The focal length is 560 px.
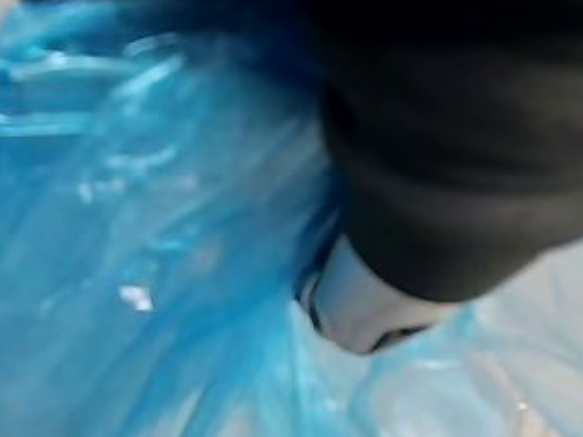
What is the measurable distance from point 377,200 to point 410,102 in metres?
0.013

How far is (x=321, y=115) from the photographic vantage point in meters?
0.074

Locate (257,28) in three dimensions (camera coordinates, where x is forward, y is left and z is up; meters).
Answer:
(0.077, 0.005, 0.025)

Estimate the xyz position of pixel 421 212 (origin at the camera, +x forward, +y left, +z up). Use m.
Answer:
(0.067, -0.015, 0.000)

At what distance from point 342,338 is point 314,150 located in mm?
34

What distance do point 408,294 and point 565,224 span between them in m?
0.023

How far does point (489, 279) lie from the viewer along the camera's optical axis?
3.05 inches

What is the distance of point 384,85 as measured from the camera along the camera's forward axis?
61 millimetres

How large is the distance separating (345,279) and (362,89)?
33mm

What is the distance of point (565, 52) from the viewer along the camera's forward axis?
5.4 centimetres

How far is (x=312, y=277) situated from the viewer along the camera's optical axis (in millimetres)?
97

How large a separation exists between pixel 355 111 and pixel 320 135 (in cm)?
1.6

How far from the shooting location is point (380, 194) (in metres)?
0.069

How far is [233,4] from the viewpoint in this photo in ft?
0.248

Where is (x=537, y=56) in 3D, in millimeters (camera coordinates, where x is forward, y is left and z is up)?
(55, -23, 15)

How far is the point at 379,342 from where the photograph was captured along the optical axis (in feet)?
0.315

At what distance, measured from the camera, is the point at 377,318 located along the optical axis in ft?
0.292
